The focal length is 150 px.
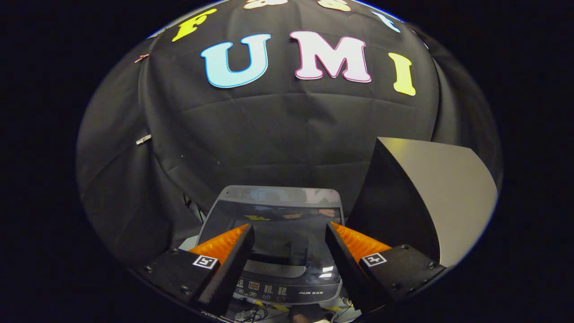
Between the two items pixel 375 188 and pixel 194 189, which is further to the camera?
pixel 194 189

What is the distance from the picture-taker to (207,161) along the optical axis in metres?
0.72

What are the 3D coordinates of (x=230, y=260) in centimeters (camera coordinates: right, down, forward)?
(-4.2, 7.4, 7.6)

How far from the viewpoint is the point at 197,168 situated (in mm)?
740

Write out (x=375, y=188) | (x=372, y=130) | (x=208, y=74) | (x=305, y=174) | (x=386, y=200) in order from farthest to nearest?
(x=305, y=174) > (x=372, y=130) > (x=208, y=74) > (x=375, y=188) > (x=386, y=200)

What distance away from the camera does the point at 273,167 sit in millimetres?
740

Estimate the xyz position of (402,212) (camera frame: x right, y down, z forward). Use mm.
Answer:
(144, 67, 141)

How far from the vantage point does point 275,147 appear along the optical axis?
0.68 metres

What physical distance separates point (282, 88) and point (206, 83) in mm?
352

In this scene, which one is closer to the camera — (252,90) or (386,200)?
(386,200)

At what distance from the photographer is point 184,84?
443 millimetres

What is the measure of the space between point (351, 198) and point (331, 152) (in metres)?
0.42

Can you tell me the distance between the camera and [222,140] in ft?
2.12

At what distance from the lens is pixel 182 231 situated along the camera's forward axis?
0.84m

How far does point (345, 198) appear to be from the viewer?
889 millimetres

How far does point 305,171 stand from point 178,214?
978mm

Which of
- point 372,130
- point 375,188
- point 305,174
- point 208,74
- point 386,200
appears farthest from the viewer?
point 305,174

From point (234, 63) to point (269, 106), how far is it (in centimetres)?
28.3

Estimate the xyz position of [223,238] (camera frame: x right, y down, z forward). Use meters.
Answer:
(-0.060, 0.073, 0.108)

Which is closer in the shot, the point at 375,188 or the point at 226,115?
the point at 375,188

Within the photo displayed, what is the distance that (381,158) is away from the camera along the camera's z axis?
0.706 feet

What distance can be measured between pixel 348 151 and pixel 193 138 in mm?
794

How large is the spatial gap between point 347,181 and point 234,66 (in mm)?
886
